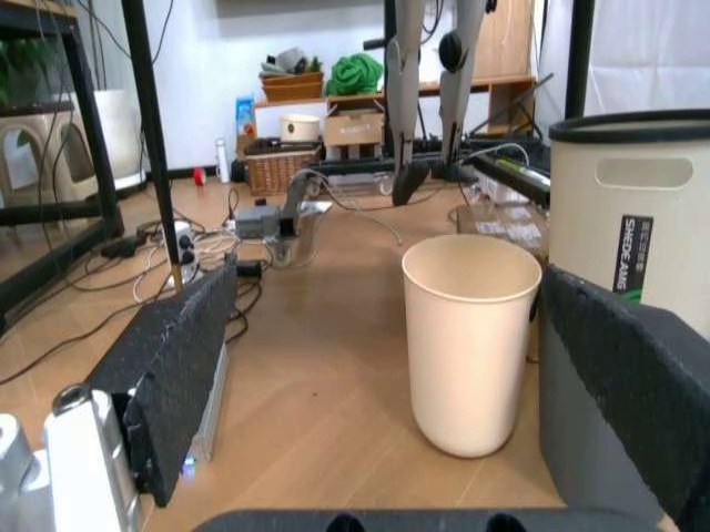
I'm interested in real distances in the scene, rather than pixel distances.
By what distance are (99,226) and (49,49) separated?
1.267 metres

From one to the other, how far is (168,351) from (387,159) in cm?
190.4

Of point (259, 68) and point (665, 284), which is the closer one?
point (665, 284)

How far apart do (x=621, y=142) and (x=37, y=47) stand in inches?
113.61

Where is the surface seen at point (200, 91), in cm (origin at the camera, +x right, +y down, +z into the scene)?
(-106.3, -91.7, 250.4)

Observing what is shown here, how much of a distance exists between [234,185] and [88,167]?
798 millimetres

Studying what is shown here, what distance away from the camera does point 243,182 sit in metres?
2.419

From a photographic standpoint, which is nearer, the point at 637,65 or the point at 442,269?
the point at 442,269

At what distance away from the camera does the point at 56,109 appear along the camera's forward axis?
6.016ft

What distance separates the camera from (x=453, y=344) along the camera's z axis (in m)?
0.543

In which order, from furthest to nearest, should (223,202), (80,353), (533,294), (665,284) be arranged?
(223,202), (80,353), (533,294), (665,284)

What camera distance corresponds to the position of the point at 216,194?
7.274 ft

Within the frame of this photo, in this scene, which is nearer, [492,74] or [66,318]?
[66,318]

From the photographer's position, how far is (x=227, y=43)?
242.7 centimetres

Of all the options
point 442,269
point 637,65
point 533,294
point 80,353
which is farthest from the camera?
point 637,65

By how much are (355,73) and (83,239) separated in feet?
5.133

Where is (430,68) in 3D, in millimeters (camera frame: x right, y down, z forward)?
(515, -972, 2348)

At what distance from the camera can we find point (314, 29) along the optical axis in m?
2.403

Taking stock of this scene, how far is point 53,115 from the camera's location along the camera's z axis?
5.929 ft

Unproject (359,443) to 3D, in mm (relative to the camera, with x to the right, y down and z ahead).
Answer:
(14, 249, 672)

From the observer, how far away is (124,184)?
226.8cm

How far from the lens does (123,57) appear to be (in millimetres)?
2417

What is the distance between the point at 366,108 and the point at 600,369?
229.3 centimetres
